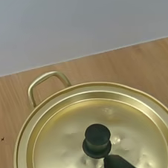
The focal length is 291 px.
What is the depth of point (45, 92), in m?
0.433
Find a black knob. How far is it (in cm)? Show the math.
Location: (97, 140)
Edges: (97, 123), (97, 158)
Size in pixels = 158 - 123 = 35 px
Physical size: about 3.4 cm
Depth = focal length * physical size / size in pixels = 291 * 3.4 / 35 = 28.3 cm
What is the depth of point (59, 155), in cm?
28.5
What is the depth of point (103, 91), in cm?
32.7
